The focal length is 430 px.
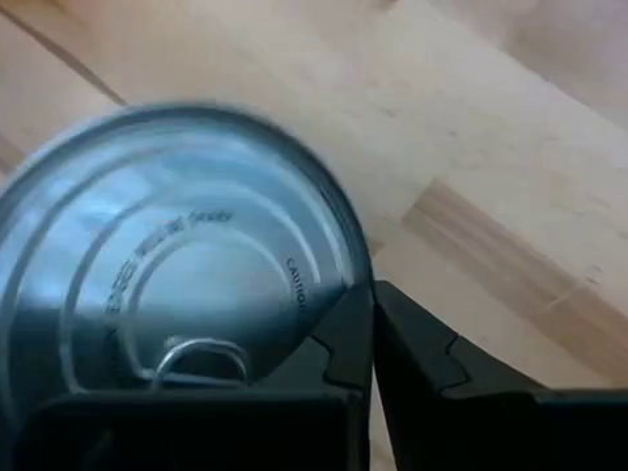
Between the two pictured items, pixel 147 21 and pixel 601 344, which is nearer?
pixel 601 344

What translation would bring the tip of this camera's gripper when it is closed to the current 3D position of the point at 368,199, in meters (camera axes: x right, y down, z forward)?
(0.000, -0.029, 0.024)

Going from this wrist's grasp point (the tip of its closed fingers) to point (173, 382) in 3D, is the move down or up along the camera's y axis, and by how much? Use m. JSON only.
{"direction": "down", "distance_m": 0.024}

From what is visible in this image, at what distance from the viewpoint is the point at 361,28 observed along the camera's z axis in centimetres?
13.5

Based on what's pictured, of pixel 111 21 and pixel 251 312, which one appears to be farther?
pixel 111 21

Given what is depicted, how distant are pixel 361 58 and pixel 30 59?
0.117 meters

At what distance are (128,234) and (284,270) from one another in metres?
0.045

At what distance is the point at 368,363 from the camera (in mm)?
68

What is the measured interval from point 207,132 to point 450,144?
73 millimetres

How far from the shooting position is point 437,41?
0.131 metres

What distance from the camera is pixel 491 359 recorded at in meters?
0.065

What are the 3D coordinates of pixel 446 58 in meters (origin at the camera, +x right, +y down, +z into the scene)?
(0.042, -0.056, 0.130)

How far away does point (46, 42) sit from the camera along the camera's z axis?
0.503ft

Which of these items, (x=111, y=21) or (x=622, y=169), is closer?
(x=622, y=169)

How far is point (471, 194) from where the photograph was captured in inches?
5.01

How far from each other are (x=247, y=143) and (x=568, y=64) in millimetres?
100

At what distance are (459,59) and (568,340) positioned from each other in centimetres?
9.2

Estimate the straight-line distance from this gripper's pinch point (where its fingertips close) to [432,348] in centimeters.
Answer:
4.0

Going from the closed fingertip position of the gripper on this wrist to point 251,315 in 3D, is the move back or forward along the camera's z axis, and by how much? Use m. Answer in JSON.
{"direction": "forward", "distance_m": 0.018}

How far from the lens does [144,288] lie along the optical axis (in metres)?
0.126

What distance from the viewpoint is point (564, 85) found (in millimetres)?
124

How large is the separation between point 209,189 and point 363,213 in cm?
4.6

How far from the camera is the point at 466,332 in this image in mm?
126

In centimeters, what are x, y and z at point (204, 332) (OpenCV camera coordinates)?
(-3.1, 2.8, 12.5)

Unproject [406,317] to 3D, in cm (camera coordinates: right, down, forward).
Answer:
(1.8, 1.6, 8.2)
